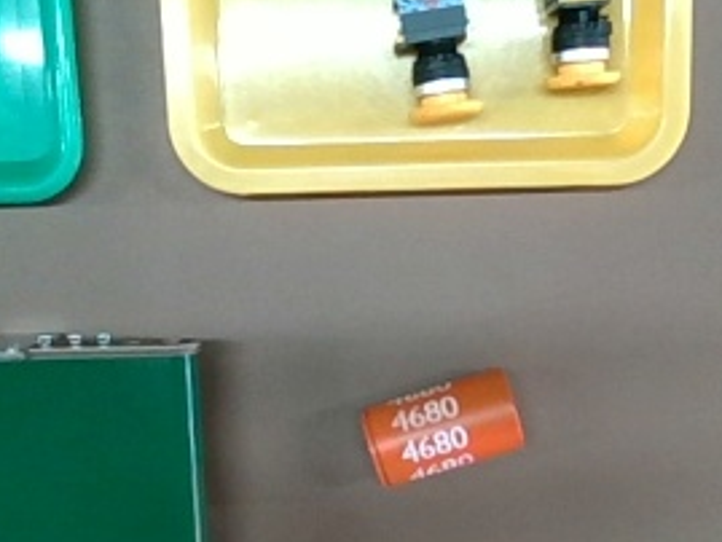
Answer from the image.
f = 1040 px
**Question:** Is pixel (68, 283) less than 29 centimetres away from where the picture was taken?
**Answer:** no

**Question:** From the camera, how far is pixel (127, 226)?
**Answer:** ~57.1 centimetres

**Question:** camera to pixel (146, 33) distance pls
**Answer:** ~56.0 centimetres

